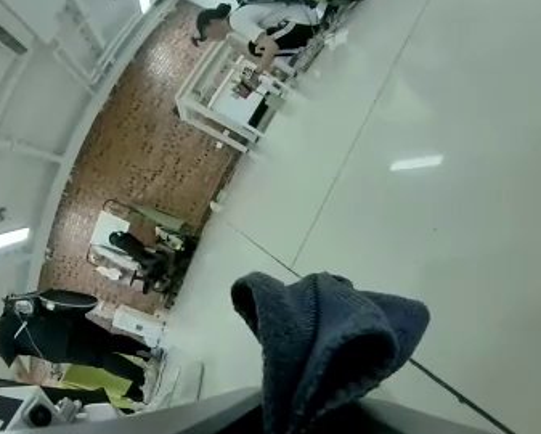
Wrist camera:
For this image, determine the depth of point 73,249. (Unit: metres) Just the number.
3.44
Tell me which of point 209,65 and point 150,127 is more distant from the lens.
point 150,127
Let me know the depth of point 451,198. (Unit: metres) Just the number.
0.14
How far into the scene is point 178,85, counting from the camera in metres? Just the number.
3.81
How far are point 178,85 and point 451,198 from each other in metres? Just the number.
4.54
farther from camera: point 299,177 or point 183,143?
point 183,143
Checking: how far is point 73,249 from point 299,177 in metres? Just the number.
4.45
